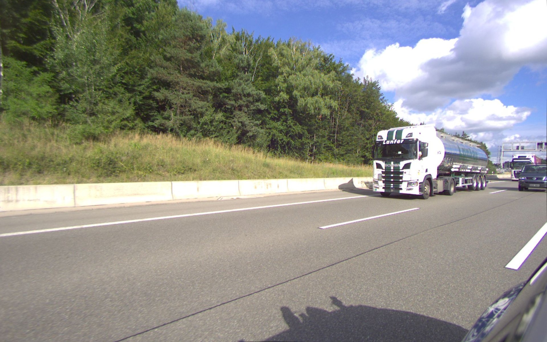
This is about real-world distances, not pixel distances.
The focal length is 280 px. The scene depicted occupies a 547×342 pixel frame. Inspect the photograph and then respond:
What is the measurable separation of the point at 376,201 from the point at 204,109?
1792 cm

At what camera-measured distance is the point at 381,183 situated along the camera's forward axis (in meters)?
15.0

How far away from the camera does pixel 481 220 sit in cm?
818

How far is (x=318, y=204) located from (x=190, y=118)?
18.6m

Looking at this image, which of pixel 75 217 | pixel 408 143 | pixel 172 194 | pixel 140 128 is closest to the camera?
pixel 75 217

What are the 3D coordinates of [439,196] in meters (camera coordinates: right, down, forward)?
(9.20, 1.50, 15.36)

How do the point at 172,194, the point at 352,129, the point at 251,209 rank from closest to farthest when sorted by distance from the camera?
the point at 251,209
the point at 172,194
the point at 352,129

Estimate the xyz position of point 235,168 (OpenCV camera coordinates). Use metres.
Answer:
(-2.33, 0.03, 19.34)

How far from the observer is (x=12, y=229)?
655 centimetres

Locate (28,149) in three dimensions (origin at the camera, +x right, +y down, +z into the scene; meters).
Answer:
(-11.22, -0.80, 13.17)

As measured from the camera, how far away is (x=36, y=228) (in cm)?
684

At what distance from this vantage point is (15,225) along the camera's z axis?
708 cm

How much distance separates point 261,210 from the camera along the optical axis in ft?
32.7

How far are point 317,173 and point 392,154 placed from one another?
9.33 meters

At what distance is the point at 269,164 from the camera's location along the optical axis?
2192cm

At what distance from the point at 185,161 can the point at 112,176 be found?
425 centimetres

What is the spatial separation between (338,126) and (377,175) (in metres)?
37.5

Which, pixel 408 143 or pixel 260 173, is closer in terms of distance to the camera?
pixel 408 143

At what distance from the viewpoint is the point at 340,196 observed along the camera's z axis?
14.9 m

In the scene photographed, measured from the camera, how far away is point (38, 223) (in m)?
7.25

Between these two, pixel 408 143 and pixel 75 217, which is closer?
pixel 75 217

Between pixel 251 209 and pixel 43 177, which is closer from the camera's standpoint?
pixel 251 209

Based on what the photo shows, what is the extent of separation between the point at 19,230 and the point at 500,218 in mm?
12967
